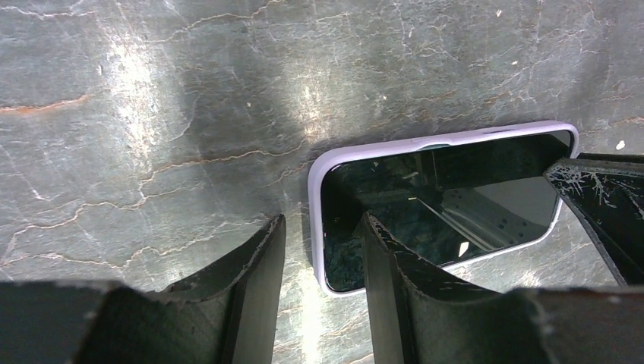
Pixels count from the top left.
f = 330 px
Ignoring left-right and up-down, how far ahead of the fingers along the tool axis is the case @ (425, 141), in metres? Return JSON.
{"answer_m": 0.030}
Does the ray from the fingers go within 0.02 m of the case @ (425, 141)? Return JSON.
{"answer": false}
